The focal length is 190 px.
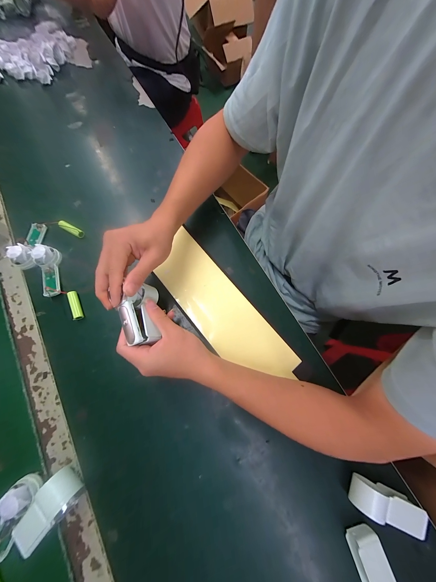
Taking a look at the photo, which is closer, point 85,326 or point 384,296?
point 384,296

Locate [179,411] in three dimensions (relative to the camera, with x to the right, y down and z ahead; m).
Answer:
(-0.061, 0.191, 0.305)

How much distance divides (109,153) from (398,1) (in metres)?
0.501

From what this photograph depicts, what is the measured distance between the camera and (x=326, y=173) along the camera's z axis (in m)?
0.226

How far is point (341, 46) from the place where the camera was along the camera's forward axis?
0.159 m

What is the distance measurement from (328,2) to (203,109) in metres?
1.838

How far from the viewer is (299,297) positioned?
1.426 feet

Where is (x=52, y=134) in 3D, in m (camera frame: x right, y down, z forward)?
(-0.381, -0.361, 0.445)

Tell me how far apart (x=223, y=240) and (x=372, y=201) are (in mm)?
242

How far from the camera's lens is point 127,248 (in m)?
0.249

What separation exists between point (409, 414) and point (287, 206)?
0.295 meters

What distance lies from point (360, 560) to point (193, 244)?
50.5 cm

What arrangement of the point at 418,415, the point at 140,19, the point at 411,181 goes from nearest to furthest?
the point at 411,181, the point at 418,415, the point at 140,19

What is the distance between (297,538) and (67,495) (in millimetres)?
311

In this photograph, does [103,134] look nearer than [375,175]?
No

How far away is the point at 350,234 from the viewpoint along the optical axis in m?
0.241

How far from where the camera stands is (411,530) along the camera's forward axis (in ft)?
0.796

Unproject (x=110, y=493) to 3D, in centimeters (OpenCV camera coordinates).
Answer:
(-15.0, 28.2, 26.9)

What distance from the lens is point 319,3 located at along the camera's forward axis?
0.155 m

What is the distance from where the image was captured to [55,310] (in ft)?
1.112

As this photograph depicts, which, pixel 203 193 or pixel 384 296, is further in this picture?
pixel 203 193

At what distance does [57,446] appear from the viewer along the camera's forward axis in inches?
11.28

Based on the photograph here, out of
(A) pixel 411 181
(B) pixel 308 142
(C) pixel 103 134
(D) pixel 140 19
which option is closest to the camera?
(A) pixel 411 181
